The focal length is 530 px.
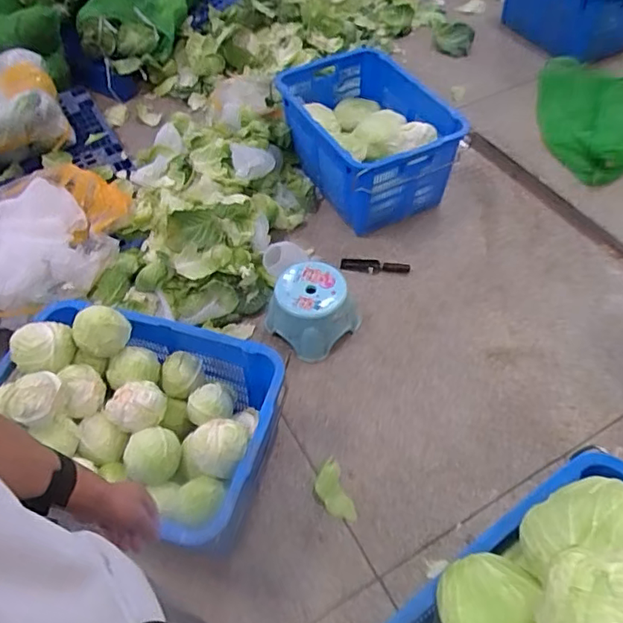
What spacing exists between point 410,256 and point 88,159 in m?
1.336

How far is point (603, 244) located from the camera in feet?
6.297

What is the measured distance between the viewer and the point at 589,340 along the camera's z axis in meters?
1.685

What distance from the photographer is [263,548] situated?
53.06 inches

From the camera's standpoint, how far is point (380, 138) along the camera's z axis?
1.980 meters

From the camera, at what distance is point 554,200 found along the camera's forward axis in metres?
2.073

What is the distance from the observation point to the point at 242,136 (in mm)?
2092

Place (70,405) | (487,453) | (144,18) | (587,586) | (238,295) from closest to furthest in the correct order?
(587,586) < (70,405) < (487,453) < (238,295) < (144,18)

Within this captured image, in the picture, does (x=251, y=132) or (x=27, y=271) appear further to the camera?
(x=251, y=132)

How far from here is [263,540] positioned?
1.359 metres

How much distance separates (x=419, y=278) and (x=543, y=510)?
1.114 metres

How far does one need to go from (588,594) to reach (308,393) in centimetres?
103.9

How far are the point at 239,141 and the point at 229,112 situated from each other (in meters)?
0.248

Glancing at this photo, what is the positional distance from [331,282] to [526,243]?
820 mm

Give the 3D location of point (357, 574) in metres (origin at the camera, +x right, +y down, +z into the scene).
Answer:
(0.112, 0.645, 1.293)

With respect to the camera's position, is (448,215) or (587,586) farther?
(448,215)

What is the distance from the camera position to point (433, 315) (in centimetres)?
177.0

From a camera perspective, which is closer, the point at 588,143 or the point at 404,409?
the point at 404,409

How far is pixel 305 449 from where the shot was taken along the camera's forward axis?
1.526 meters

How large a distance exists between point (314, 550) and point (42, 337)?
0.842 meters

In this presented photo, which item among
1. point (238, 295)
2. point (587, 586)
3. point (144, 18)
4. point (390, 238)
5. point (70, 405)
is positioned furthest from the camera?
point (144, 18)

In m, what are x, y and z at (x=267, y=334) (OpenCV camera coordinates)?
(-0.144, 0.074, 1.717)

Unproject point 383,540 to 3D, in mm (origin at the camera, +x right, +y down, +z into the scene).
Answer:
(183, 583, 1343)
